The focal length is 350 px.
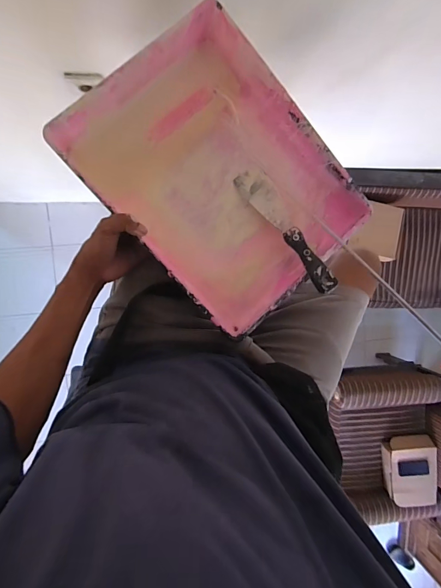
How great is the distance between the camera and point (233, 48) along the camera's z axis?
46.9 centimetres

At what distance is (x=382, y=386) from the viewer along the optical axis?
202.9 cm

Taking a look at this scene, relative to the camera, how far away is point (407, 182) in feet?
5.513

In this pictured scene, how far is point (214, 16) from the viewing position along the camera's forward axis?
45.4cm

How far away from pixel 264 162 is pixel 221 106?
95 mm

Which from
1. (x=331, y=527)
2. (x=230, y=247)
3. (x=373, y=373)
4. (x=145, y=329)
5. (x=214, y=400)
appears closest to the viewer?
(x=331, y=527)

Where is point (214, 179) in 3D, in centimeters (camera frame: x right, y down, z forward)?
(-0.9, -16.2, 49.9)

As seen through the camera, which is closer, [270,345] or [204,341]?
[204,341]

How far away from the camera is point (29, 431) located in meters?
0.390

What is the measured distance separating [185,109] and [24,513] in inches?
18.25

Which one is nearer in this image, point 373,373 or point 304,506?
point 304,506

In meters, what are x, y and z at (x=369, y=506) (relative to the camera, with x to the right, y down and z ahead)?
(0.916, 1.304, 2.154)

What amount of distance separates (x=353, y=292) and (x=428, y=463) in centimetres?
206.5

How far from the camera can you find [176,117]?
0.471m

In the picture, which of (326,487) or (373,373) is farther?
(373,373)

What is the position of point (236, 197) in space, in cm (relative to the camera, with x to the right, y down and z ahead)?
(2.3, -13.7, 50.1)

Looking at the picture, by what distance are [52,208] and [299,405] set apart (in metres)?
2.370

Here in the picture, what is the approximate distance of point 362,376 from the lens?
2016 millimetres

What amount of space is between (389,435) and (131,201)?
2.216 m

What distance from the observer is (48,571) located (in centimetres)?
17.4

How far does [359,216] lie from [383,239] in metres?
1.480

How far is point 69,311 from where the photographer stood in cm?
42.6

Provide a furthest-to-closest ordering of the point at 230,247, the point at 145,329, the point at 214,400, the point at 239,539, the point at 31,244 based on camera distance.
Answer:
1. the point at 31,244
2. the point at 230,247
3. the point at 145,329
4. the point at 214,400
5. the point at 239,539
